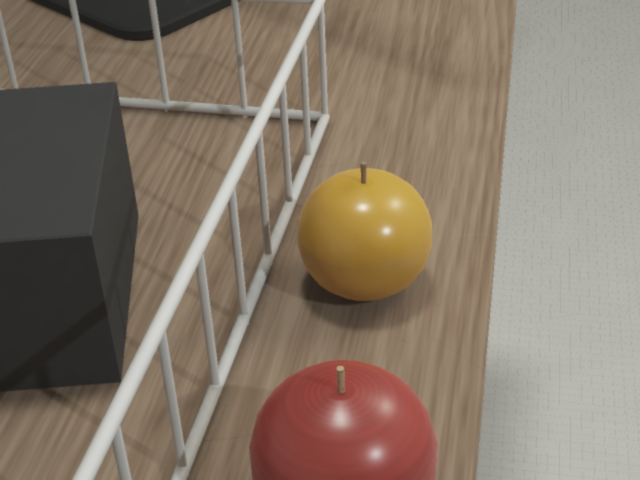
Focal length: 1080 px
- Out of pixel (235,443) and pixel (511,232), which one is the farther away?
- pixel (511,232)
- What's the depth to pixel (240,77)? [cm] No need to be exact.
- roughly 62 cm
- Where along the depth axis is pixel (31,387), counting from the camera? [cm] No need to be exact.
- roughly 46 cm
- what is distance of pixel (416,231) to the camera
[cm] No need to be exact.
- roughly 47 cm
- What distance separates pixel (15,357) from the camera? [cm] No need to be exact.
- roughly 44 cm
